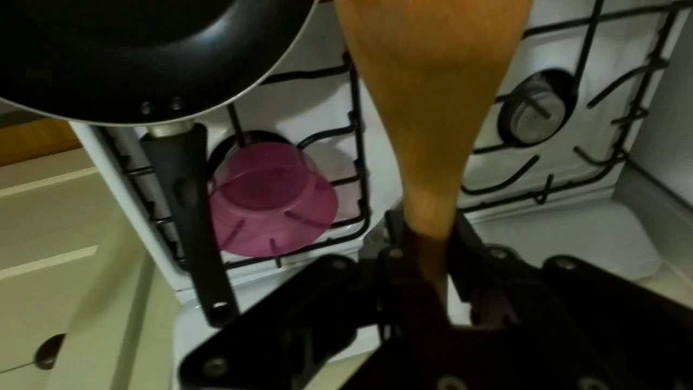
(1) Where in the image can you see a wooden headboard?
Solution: Not found.
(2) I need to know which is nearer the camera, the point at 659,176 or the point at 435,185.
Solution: The point at 435,185.
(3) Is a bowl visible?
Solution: Yes.
